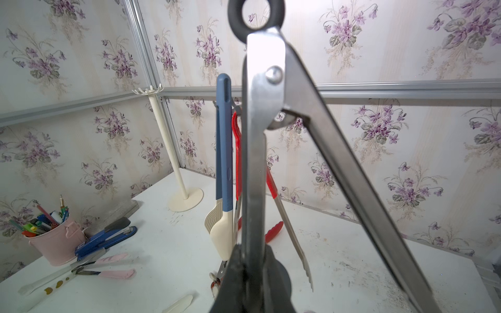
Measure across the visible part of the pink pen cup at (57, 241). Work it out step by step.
True span ≈ 11.0 cm
Opposite edges: (52, 229), (67, 262)
Apparent span = √((67 − 52)² + (262 − 229)²) = 36 px
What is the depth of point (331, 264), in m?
0.462
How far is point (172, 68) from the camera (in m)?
0.748
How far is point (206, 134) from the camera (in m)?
0.806
